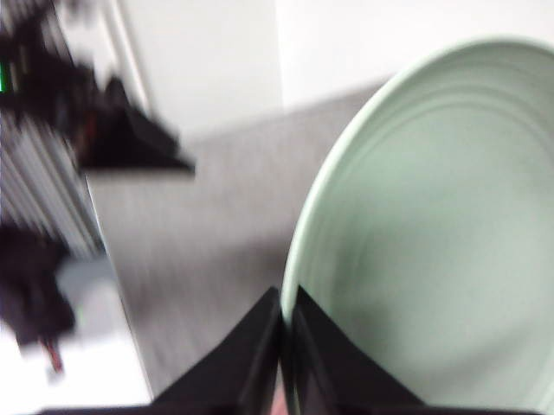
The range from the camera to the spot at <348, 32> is 1.133 m.
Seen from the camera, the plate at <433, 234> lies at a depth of 0.156 m.
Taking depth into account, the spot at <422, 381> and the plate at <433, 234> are 0.066 m apart.
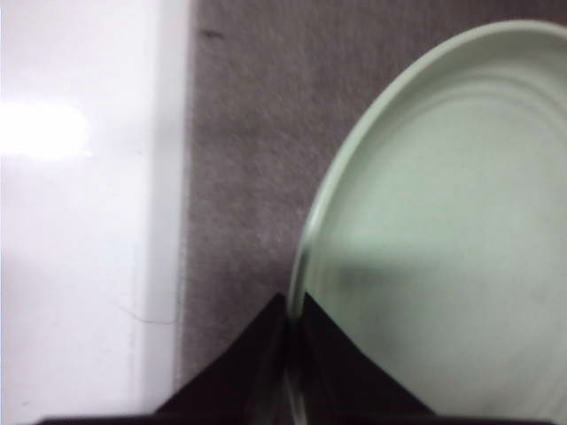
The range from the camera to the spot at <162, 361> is 0.168 m.
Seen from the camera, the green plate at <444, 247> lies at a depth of 0.155 m.
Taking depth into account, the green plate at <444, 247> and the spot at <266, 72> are 0.108 m apart.
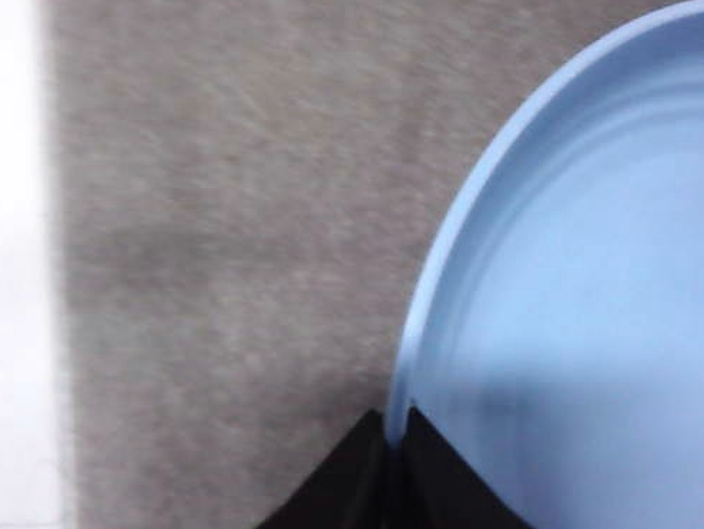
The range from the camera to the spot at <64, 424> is 0.136 m.
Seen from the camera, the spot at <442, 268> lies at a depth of 0.113 m.
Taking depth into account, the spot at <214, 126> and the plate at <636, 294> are 0.105 m apart.
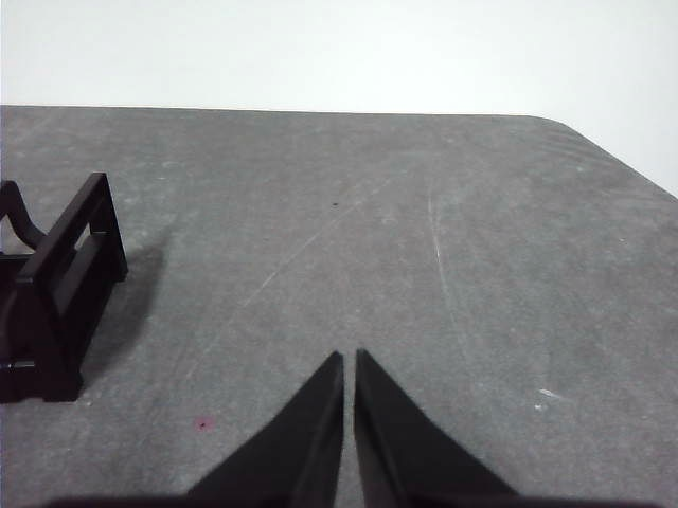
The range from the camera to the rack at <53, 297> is 0.231 m.
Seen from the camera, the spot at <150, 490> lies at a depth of 0.214 m.
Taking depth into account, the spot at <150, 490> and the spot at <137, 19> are 0.584 m apart.
